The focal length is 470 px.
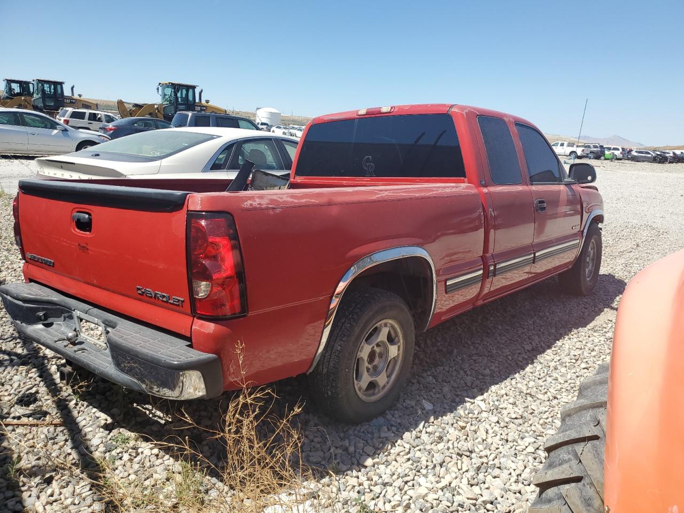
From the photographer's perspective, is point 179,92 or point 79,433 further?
point 179,92

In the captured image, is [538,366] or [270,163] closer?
[538,366]

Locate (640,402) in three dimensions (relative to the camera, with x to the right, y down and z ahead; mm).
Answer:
(757, 369, 1184)

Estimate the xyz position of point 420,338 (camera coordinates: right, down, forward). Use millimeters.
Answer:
(713, 747, 4250)

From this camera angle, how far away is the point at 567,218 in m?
4.64

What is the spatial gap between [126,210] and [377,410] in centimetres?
184

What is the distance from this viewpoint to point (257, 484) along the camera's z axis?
7.04ft

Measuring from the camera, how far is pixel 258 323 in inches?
84.8

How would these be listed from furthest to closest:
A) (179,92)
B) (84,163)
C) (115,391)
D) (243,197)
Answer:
(179,92) > (84,163) > (115,391) > (243,197)

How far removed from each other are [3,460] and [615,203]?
16.1 m

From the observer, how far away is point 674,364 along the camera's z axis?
1.15m

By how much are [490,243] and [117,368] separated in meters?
2.61

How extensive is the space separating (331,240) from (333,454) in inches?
47.9

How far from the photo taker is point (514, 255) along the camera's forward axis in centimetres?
380

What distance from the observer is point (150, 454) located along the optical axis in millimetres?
2535

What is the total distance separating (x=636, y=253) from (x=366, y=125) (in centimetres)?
650

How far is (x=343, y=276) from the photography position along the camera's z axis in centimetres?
247

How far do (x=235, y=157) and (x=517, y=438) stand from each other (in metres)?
5.04

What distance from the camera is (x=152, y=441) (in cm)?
265

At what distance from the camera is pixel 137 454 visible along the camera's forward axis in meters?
2.54

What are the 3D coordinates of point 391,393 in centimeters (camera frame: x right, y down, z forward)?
(32, 88, 300)

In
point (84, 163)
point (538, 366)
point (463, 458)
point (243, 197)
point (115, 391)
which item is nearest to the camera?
point (243, 197)

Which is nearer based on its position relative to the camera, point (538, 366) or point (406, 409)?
point (406, 409)
